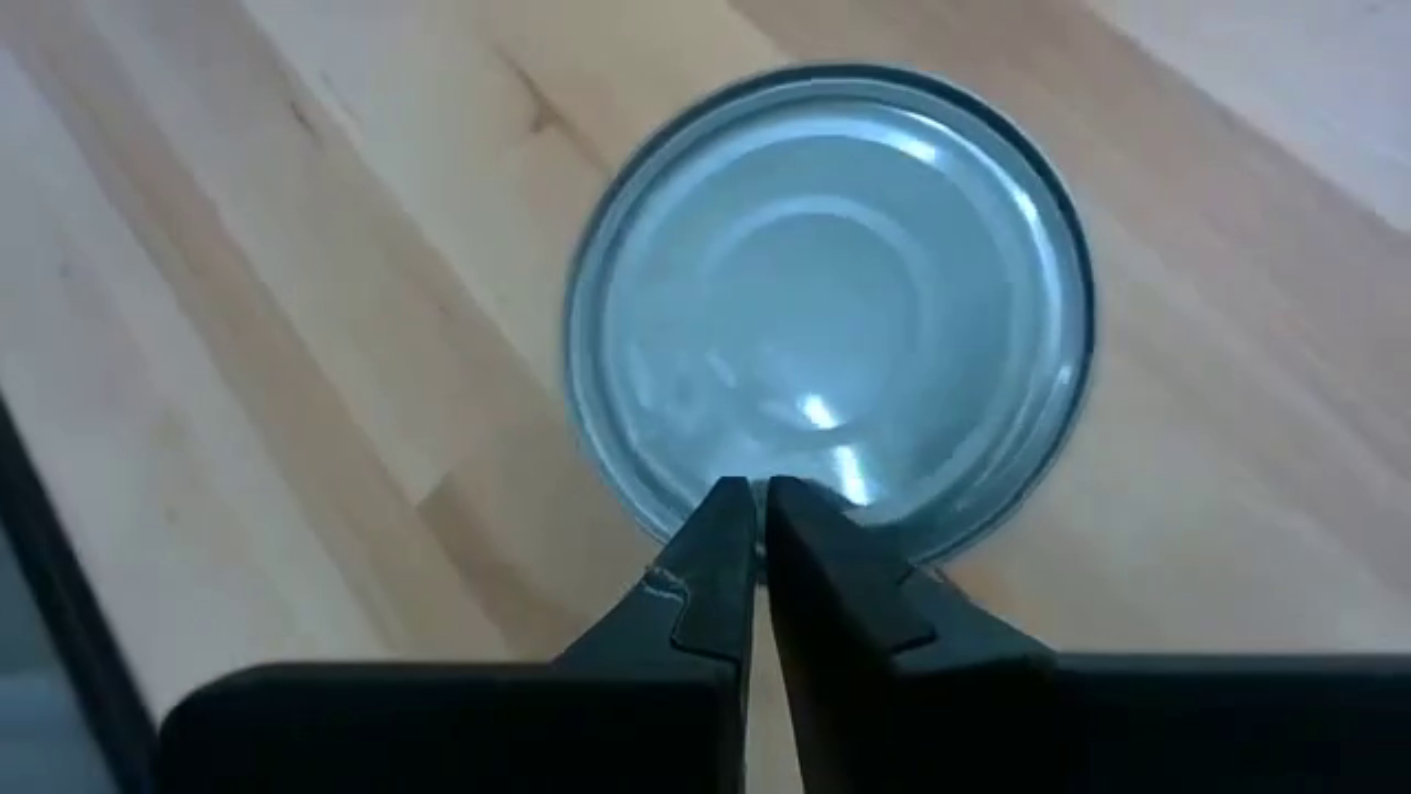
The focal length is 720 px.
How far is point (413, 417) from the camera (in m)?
0.175
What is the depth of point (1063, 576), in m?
0.131
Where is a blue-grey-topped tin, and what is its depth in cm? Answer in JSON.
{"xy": [830, 307], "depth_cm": 12.5}
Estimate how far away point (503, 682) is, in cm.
3.4
